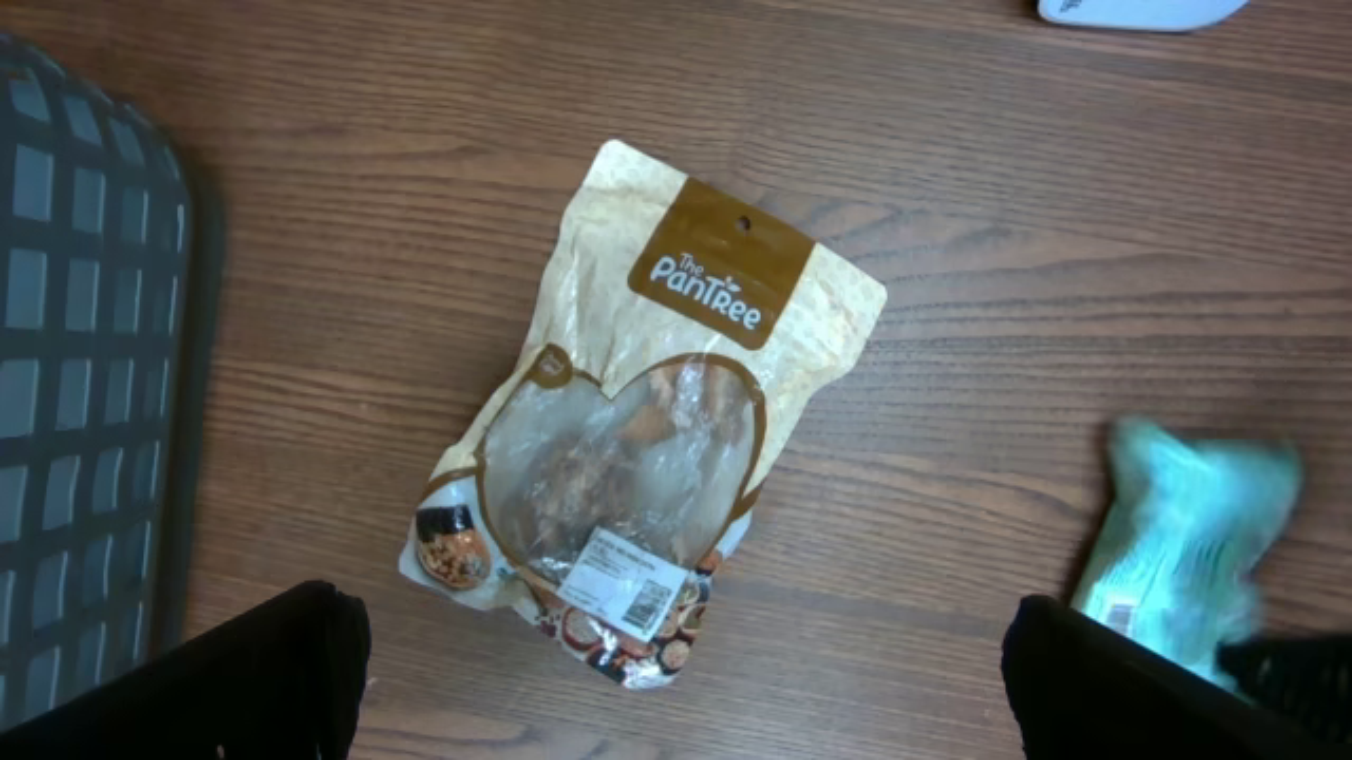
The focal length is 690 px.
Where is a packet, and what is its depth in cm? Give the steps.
Position in the image: (706, 315)
Edge pixels: (536, 628), (750, 208)
Size in the image = sqrt((750 - 536)**2 + (628 - 208)**2) = 471 px
True size ~ 21.8 cm
Distance = focal length * true size / size in the image = 690 * 21.8 / 471 = 31.9 cm
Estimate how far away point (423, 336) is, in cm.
34.3
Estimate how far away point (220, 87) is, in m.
0.344
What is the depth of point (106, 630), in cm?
28.0
